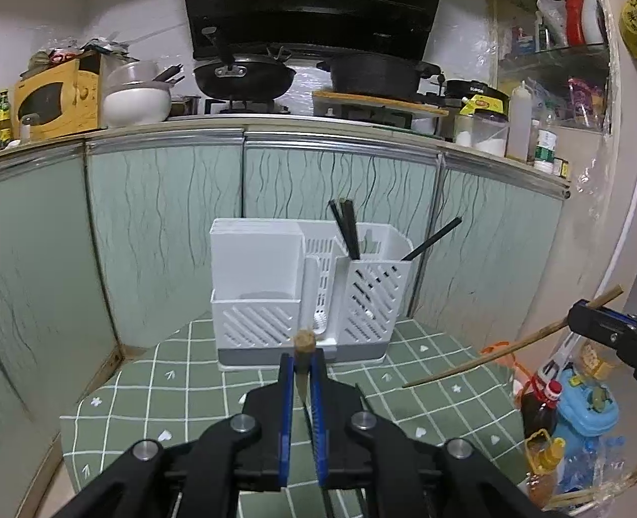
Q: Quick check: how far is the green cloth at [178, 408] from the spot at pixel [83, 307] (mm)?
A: 611
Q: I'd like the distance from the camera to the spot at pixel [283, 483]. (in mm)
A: 60
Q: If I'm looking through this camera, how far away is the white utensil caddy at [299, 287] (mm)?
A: 350
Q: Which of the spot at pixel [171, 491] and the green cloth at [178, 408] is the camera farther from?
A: green cloth at [178, 408]
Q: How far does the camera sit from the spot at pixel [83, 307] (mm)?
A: 669
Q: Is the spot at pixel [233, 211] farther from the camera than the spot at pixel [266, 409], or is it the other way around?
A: spot at pixel [233, 211]
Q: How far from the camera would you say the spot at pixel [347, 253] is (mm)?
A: 346
